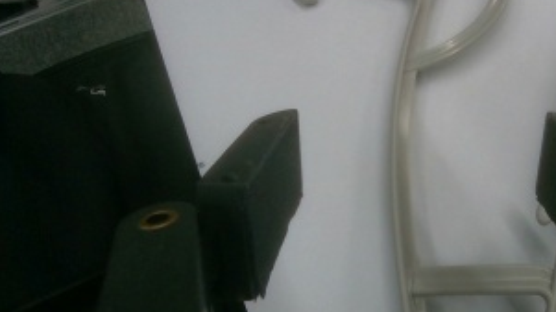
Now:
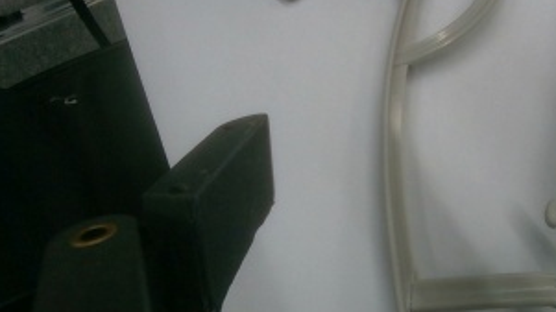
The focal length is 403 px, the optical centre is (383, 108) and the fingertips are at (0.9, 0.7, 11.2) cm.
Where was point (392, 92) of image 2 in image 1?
[401, 96]
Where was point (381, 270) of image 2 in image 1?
[386, 258]
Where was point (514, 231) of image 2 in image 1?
[508, 227]
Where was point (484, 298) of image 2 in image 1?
[478, 285]
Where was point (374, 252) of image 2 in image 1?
[380, 241]
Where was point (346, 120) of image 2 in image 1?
[358, 121]
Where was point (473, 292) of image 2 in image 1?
[468, 280]
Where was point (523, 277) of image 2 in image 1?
[514, 268]
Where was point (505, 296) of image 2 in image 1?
[496, 284]
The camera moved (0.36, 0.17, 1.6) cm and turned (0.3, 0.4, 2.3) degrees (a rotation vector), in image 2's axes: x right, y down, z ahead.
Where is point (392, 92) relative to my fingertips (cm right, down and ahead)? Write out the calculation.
Same point in image 1: (401, 96)
Lens distortion: small
Without the rotation = (401, 96) rotated by (-0.3, -0.4, -2.3) degrees = (398, 97)
Shift in x = 398 - 392 = 6 px, too small to triangulate
Estimated depth ~ 19.0 cm
Right of the camera = (x - centre x) * depth / focal length = (392 - 383) * 19.0 / 403 = 0.4 cm
Down from the camera = (y - centre y) * depth / focal length = (92 - 108) * 19.0 / 403 = -0.8 cm
Offset = (right, down, depth) - fingertips = (0.4, -0.8, 19.0) - (0.9, 0.7, 11.2) = (-0.5, -1.5, 7.8) cm
Between the fingers? no
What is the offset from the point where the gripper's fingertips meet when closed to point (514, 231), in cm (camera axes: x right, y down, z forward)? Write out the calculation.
Same point in image 1: (508, 227)
Lens distortion: small
Without the rotation = (508, 227) rotated by (-0.3, -0.4, -2.3) degrees = (510, 224)
Shift in y = 224 - 231 = -7 px, too small to triangulate
Estimated depth ~ 16.0 cm
Right of the camera = (x - centre x) * depth / focal length = (514 - 383) * 16.0 / 403 = 5.2 cm
Down from the camera = (y - centre y) * depth / focal length = (231 - 108) * 16.0 / 403 = 4.9 cm
Offset = (right, down, depth) - fingertips = (5.2, 4.9, 16.0) - (0.9, 0.7, 11.2) = (4.3, 4.2, 4.8) cm
Between the fingers? no
